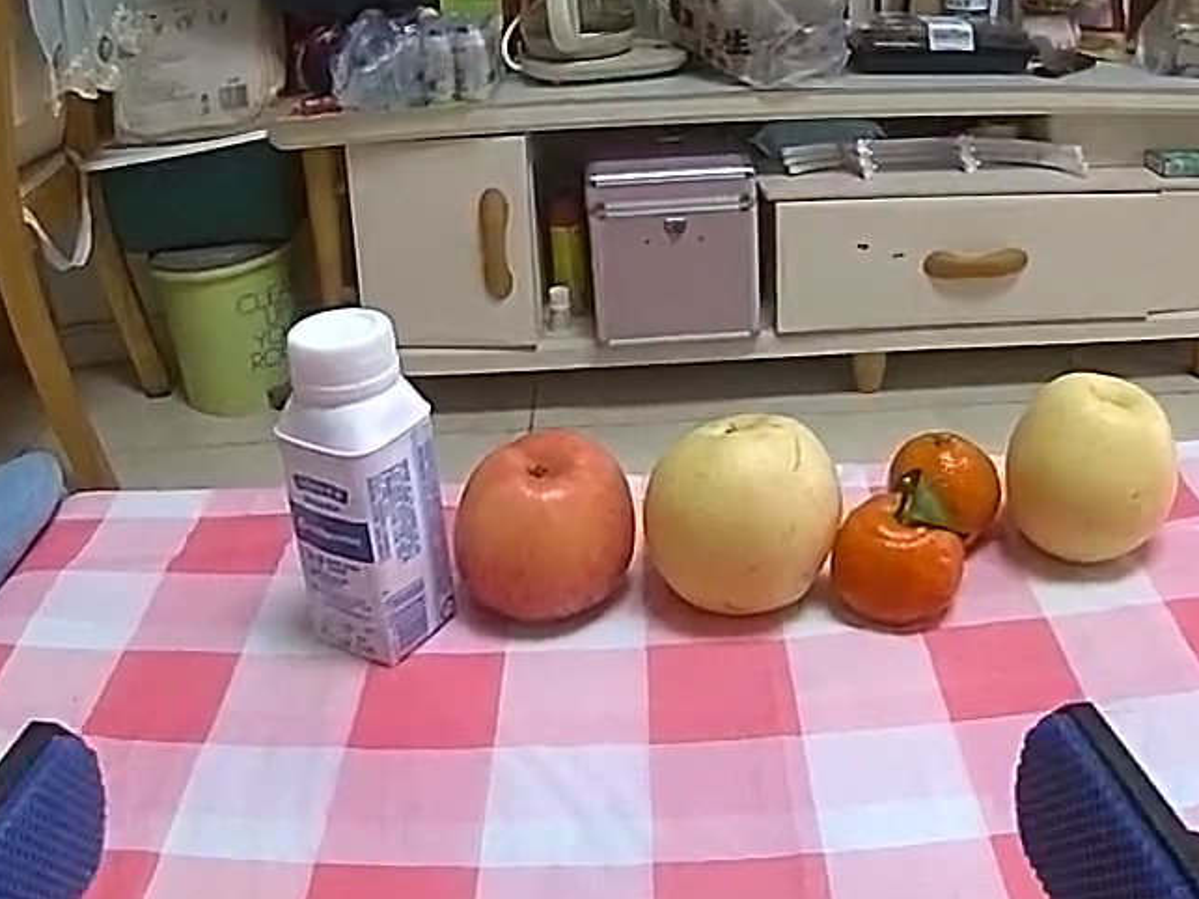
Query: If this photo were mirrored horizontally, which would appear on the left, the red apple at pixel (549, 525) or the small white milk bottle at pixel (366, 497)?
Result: The red apple.
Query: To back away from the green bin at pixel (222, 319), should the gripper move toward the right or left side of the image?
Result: Right.
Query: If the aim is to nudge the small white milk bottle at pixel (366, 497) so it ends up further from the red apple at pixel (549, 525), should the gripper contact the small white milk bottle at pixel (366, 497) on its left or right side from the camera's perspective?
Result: Right.
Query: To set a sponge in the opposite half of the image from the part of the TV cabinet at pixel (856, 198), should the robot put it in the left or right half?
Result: Left.
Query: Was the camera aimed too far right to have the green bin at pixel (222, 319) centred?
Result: Yes.
